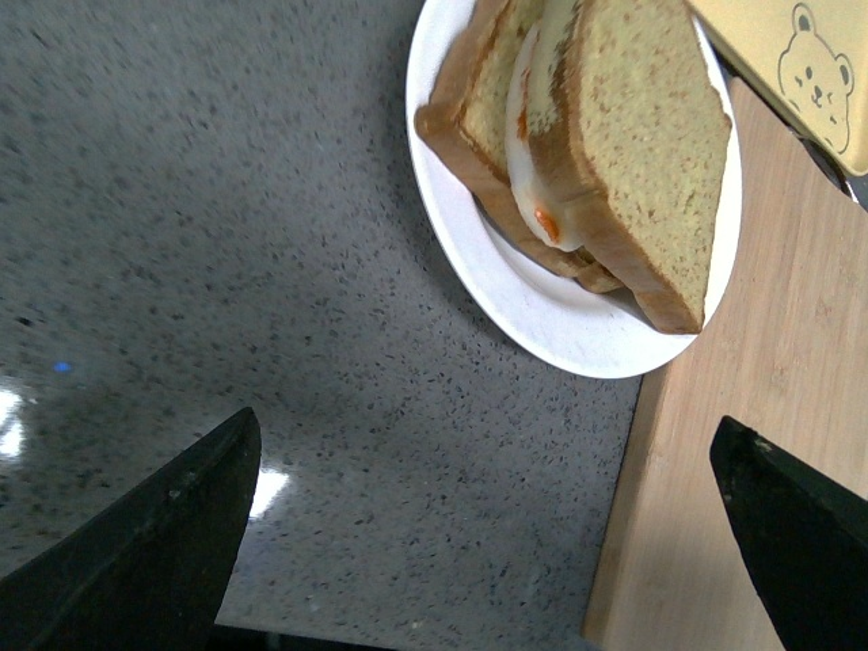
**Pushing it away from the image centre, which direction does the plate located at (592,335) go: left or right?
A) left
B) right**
B) right

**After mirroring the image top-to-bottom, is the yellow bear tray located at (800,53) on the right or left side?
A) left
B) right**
B) right

